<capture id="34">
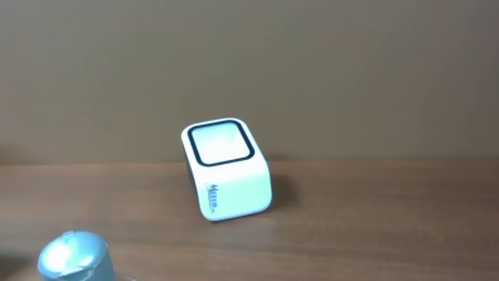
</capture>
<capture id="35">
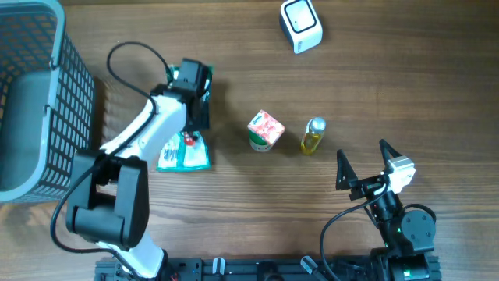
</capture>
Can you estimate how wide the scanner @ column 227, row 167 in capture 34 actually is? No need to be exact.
93 millimeters
